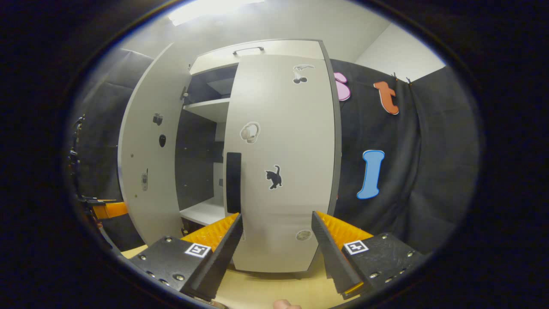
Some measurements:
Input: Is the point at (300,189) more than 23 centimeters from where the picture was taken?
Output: yes
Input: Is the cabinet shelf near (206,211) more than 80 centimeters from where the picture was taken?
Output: no
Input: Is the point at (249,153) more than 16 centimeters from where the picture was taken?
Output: yes
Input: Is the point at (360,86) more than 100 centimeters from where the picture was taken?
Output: no
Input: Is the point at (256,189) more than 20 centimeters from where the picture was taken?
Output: yes
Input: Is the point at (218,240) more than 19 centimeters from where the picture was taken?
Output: no
